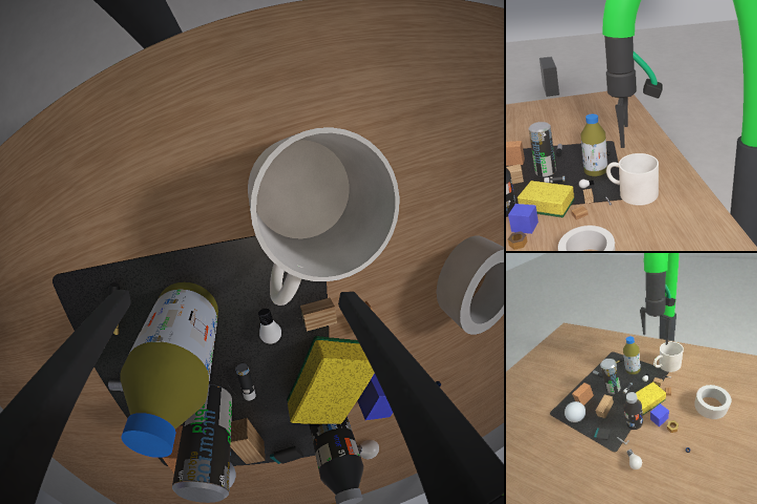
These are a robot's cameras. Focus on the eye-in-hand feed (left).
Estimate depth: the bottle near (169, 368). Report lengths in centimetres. 15.3 centimetres
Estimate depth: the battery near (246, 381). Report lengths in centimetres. 28.2 centimetres
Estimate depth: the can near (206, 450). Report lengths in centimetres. 21.0 centimetres
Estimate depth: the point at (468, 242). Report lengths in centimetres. 24.4 centimetres
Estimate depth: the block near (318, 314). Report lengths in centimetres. 25.0 centimetres
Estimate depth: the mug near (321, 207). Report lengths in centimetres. 23.0 centimetres
